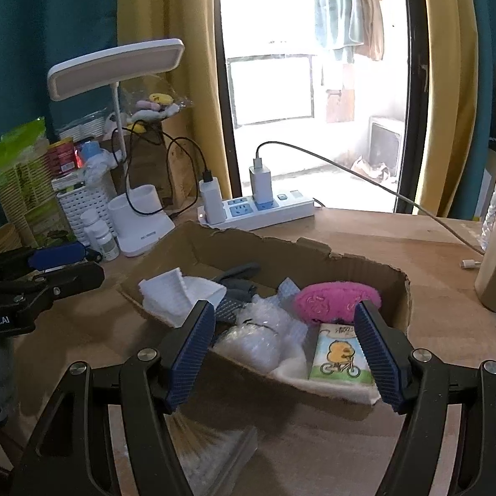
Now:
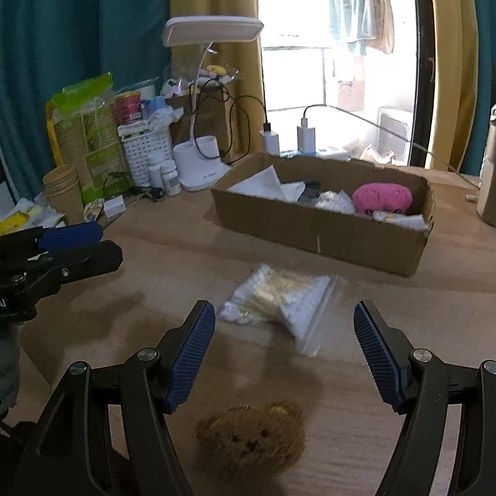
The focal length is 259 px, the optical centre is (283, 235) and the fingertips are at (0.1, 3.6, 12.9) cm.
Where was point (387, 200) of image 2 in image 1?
[342, 310]
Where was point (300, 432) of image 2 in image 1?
out of view
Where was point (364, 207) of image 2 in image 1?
[309, 316]
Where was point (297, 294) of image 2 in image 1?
[202, 452]
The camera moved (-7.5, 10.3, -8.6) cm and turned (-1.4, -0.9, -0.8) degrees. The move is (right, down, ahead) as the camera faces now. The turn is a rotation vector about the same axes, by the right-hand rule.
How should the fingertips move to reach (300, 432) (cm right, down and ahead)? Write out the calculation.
Match in image 1: out of view, so can't triangulate
Depth by eye: about 12.9 cm
Right of the camera: about 1.1 cm
Down from the camera: about 12.6 cm
From the fingertips = (right, down, depth) - fingertips = (1.1, 12.6, 12.9) - (0.1, 3.6, 12.9) = (1.0, 9.0, 0.0) cm
Between the fingers? no
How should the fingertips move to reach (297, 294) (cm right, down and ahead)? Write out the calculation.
Match in image 1: (202, 452)
Lens distortion: too large to triangulate
Depth by eye: about 21.5 cm
Right of the camera = (x - centre x) * depth / focal length = (297 - 283) * 21.5 / 259 = 1.2 cm
Down from the camera = (y - centre y) * depth / focal length = (294 - 235) * 21.5 / 259 = 4.9 cm
From the fingertips = (right, down, depth) - fingertips = (1.2, 4.9, 21.5) - (0.1, 3.6, 12.9) = (1.1, 1.3, 8.6) cm
Between the fingers? no
